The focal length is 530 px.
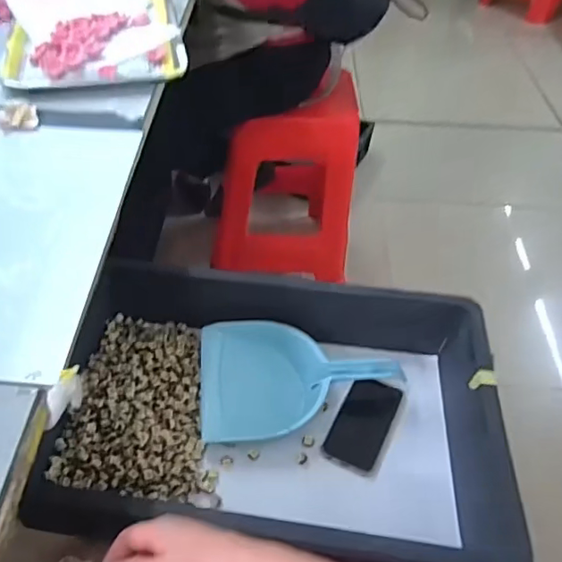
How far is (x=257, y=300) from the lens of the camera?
108.9cm

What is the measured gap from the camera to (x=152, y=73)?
815 mm

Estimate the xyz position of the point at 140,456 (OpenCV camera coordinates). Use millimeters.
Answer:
(-187, 234, 658)

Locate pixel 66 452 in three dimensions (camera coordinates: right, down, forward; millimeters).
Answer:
(-290, 231, 651)

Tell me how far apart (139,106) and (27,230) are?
0.936 ft

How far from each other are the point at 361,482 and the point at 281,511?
0.120m

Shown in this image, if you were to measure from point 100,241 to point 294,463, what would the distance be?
39.5cm

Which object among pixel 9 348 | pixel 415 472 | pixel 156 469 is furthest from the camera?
pixel 415 472

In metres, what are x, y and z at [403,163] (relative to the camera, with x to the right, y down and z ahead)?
(0.400, -0.372, 2.041)

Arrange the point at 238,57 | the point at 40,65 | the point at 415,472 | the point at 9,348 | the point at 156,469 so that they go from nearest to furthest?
1. the point at 9,348
2. the point at 156,469
3. the point at 415,472
4. the point at 40,65
5. the point at 238,57

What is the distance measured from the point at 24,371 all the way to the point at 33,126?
391 mm

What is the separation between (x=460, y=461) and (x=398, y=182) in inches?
51.16

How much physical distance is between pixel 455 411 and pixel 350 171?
77.3 centimetres

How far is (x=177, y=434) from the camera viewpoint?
70.7cm

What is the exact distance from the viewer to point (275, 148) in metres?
1.414

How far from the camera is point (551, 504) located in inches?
49.86

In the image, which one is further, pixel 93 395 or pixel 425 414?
pixel 425 414

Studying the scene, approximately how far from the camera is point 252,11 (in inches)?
46.40

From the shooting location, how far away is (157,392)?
0.747m

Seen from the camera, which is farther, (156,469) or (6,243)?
(156,469)

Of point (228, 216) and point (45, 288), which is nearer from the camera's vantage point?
point (45, 288)

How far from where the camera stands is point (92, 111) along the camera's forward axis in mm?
725

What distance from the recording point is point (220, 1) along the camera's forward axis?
1181 mm
